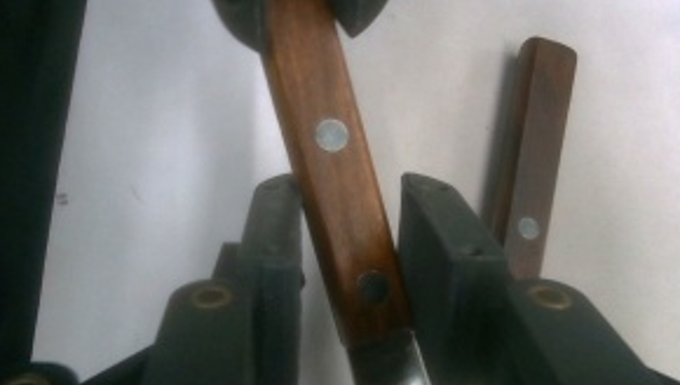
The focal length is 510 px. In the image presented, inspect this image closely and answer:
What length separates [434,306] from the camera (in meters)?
0.075

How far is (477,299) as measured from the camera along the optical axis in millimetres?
71

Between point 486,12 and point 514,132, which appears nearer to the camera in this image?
point 514,132

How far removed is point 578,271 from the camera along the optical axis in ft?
0.483

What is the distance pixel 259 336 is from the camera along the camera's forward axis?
6.8 cm

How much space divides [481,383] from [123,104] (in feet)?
0.351

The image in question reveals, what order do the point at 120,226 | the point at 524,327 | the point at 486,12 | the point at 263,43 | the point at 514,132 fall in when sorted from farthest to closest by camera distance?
the point at 486,12, the point at 514,132, the point at 120,226, the point at 263,43, the point at 524,327

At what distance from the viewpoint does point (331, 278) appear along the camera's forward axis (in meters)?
0.080

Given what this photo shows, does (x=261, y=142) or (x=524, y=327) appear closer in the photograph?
(x=524, y=327)

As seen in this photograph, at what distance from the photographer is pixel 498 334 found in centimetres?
6.9

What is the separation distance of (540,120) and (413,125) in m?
0.035

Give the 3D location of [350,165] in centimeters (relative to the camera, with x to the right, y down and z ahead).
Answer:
(0.2, -0.4, 7.9)

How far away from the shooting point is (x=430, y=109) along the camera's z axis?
0.151 m

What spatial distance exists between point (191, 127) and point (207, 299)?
0.079m

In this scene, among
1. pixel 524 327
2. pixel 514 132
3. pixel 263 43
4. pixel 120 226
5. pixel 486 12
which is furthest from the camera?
pixel 486 12

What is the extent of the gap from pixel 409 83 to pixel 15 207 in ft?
0.435

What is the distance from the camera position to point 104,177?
0.123 metres

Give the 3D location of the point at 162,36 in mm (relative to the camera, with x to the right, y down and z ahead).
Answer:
(-49, -43, 137)

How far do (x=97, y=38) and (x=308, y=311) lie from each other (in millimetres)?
91

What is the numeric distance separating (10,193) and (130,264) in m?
0.075

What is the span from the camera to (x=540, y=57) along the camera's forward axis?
15.2cm

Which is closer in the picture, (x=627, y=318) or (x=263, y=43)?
(x=263, y=43)

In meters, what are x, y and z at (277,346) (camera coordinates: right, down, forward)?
(-0.008, 0.021, 0.068)
